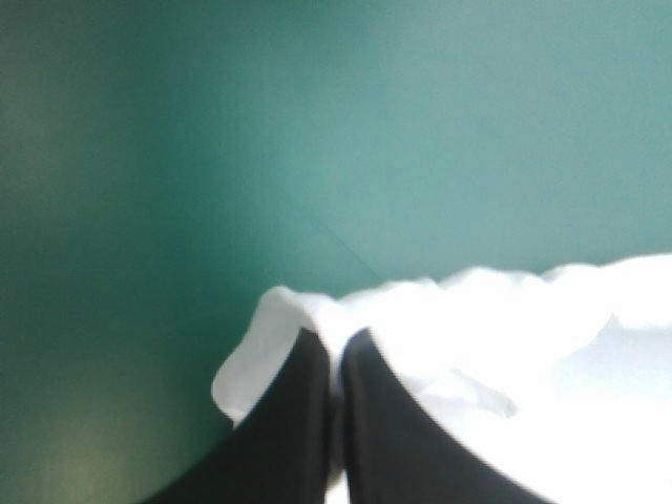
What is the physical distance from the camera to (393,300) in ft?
0.919

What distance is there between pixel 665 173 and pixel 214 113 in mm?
270

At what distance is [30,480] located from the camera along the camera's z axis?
258 mm

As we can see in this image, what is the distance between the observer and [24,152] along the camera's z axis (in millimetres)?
292

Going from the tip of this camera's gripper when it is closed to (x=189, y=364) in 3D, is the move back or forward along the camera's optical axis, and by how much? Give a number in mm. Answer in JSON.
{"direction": "forward", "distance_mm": 154}

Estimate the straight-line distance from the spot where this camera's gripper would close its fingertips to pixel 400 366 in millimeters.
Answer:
156

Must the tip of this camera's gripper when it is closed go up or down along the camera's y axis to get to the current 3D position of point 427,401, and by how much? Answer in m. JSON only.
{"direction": "down", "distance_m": 0.062}

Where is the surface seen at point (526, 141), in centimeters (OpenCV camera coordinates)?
(11.7, -5.1, 31.3)

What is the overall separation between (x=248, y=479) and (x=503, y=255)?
258 mm

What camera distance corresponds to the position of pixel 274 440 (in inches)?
2.88

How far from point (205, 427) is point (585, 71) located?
0.995ft

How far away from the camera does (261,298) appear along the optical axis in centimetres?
28.3

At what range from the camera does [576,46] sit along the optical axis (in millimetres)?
328

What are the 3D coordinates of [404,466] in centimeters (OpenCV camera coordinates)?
(0.9, 3.0, 6.6)

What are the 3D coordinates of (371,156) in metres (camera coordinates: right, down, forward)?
(0.023, -0.041, 0.304)

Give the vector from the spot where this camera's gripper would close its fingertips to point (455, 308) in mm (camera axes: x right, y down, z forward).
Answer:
(66, 13, 164)

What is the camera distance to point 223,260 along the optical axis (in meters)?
0.286

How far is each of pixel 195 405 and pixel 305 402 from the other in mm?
208

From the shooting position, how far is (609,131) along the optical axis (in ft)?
1.042

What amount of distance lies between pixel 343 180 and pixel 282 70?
77 mm

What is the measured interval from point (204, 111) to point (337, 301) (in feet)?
0.442

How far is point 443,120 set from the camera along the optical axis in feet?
1.023
